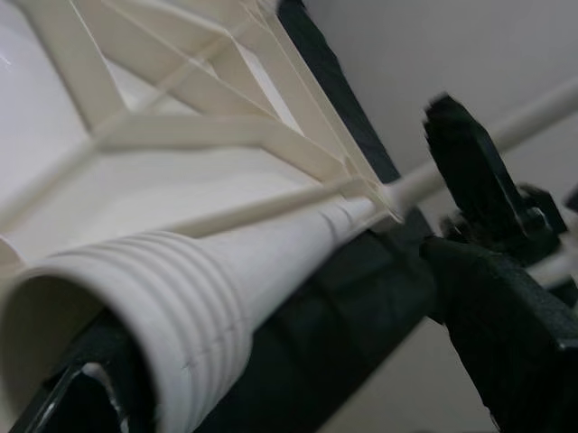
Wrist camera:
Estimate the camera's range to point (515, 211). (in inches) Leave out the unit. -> 7.1
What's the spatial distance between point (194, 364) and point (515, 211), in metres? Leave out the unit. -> 0.172
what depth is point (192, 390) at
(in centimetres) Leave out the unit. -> 6.5
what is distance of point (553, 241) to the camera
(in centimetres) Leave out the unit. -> 18.5
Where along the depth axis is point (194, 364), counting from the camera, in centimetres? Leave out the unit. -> 6.6
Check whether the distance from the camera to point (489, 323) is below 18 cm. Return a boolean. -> true
